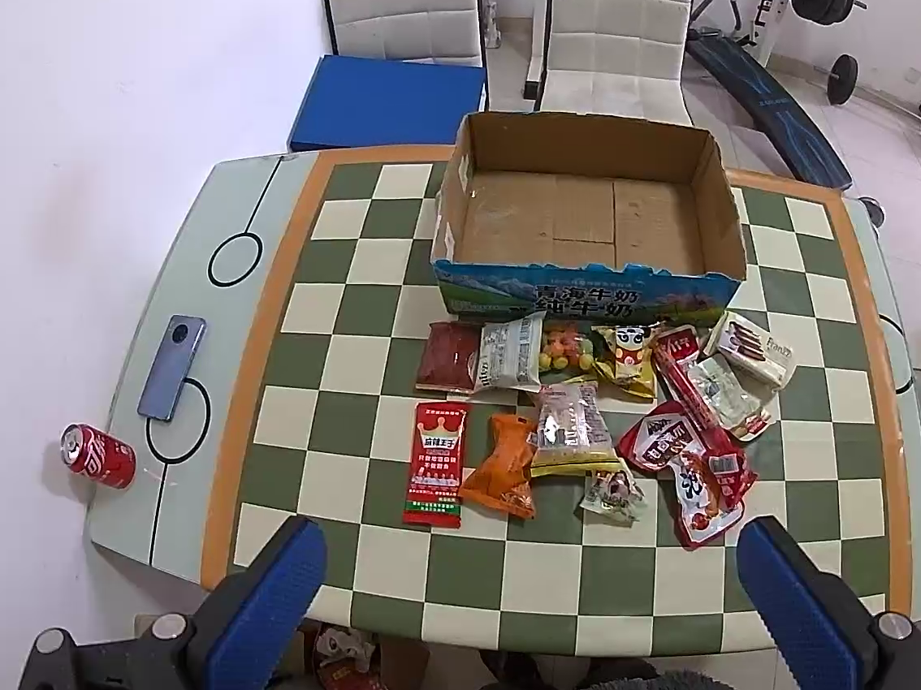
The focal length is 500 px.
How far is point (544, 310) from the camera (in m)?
0.57
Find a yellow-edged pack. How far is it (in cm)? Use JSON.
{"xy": [568, 431], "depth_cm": 49.7}
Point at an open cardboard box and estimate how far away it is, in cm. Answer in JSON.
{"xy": [592, 211], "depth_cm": 66.5}
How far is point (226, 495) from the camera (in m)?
0.50
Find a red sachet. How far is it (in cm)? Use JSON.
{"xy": [436, 464], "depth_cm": 52.1}
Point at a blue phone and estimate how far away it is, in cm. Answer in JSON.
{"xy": [172, 368], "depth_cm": 55.8}
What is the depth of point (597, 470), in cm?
50.1
